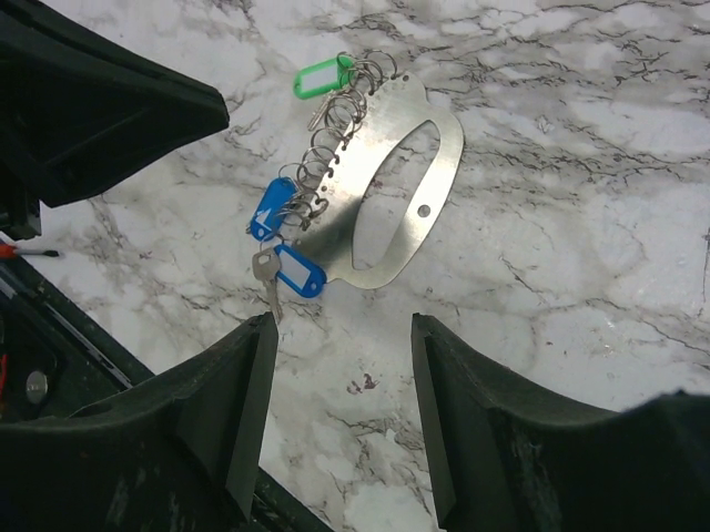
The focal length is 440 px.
What's the z-distance of the green-tagged key at (x=326, y=77) from the camera in inches? Answer in JSON.
Answer:
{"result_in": 12.0}
What's the z-distance of the blue-tagged key at (x=300, y=272) from the camera in inches? Answer in JSON.
Answer:
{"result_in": 11.7}
I'm about to grab the blue-tagged key at (x=300, y=272). How wide is it in inches? Answer in JSON.
Answer:
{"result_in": 0.9}
How far do you reckon the blue-tagged key at (x=300, y=272) is from the green-tagged key at (x=326, y=77) in inches? Answer in JSON.
Answer:
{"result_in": 5.5}
